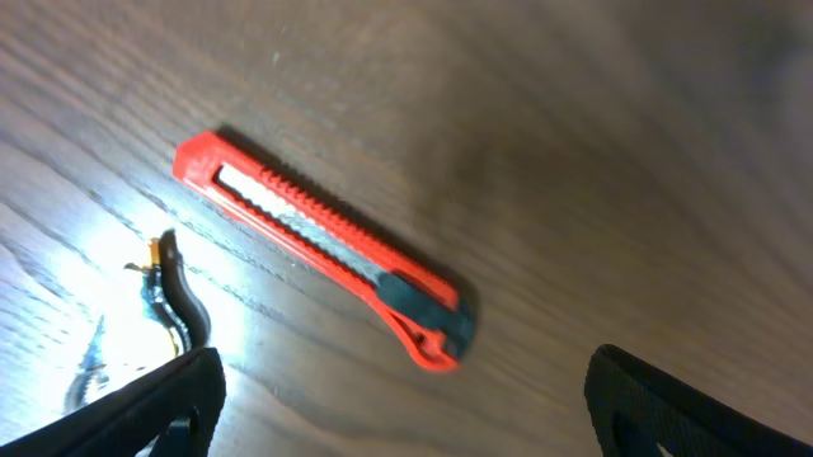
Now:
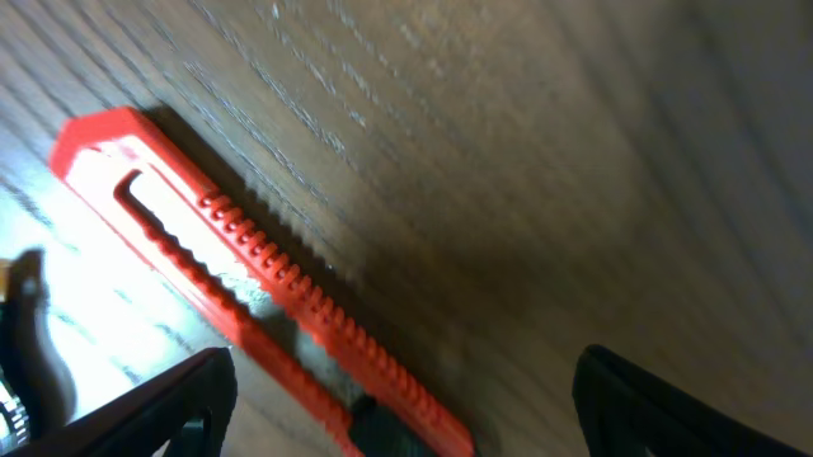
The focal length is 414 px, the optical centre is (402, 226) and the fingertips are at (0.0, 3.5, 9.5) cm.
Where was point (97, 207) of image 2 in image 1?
[202, 191]
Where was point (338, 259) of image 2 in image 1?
[345, 193]
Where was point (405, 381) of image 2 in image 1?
[402, 257]
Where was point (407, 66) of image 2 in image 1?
[360, 69]
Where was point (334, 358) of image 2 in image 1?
[357, 251]
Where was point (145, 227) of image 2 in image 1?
[231, 197]
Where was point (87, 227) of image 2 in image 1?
[195, 209]
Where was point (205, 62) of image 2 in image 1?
[242, 96]
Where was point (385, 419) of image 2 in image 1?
[396, 281]
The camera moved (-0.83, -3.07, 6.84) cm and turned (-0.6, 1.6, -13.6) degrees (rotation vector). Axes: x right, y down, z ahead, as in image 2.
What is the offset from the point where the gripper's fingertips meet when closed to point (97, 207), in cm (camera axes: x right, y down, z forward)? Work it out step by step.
Match in image 1: (202, 191)
Lens distortion: small
Without the rotation = (202, 191) rotated by (0.6, -1.6, 13.6) degrees = (202, 138)
Disparity in x = 202 - 97 = 105 px
Pixels from centre = 202 - 402 = -200 px
Depth = (focal length * move right - pixels from centre * move ahead) / disparity = (414 * (-0.83) - (-200) * 6.84) / 105 = (-343.62 - (-1368)) / 105 = 1024.38 / 105 = 9.8 cm
Right of the camera = (x - centre x) * depth / focal length = (97 - 402) * 9.8 / 414 = -7.2 cm
Down from the camera = (y - centre y) * depth / focal length = (207 - 226) * 9.8 / 414 = -0.4 cm
Offset = (right, down, depth) - fingertips = (-7.2, -0.4, 9.8) - (0.0, 3.5, 9.5) = (-7.2, -3.9, 0.3) cm
Between the fingers? no
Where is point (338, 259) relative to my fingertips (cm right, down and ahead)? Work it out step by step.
Match in image 1: (345, 193)
Lens distortion: small
Without the rotation = (345, 193) rotated by (0.6, -1.6, 13.6) degrees = (343, 175)
Disparity in y = 175 - 259 = -84 px
Pixels from centre = 175 - 226 = -51 px
Depth = (focal length * move down - pixels from centre * move ahead) / disparity = (414 * (-3.07) - (-51) * 6.84) / (-84) = (-1270.98 - (-348.84)) / (-84) = -922.14 / (-84) = 11.0 cm
Right of the camera = (x - centre x) * depth / focal length = (338 - 402) * 11.0 / 414 = -1.7 cm
Down from the camera = (y - centre y) * depth / focal length = (259 - 226) * 11.0 / 414 = 0.9 cm
Offset = (right, down, depth) - fingertips = (-1.7, 0.9, 11.0) - (0.0, 3.5, 9.5) = (-1.7, -2.6, 1.5) cm
Between the fingers? no
